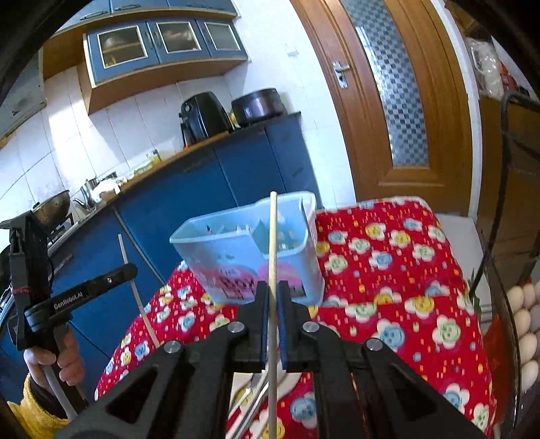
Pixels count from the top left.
Q: Does point 408,282 or point 426,134 sit farther from the camera?
A: point 426,134
Q: Please give distance of point 408,282 from point 432,250.
A: around 7.8 cm
Q: Which object, point 251,173 or point 227,111, has more distance to the camera?
A: point 227,111
Q: Okay, point 251,58 versus point 432,250: which one's closer to the camera?
A: point 432,250
Q: Looking at this photo, what's the depth of point 314,81?
A: around 103.6 cm
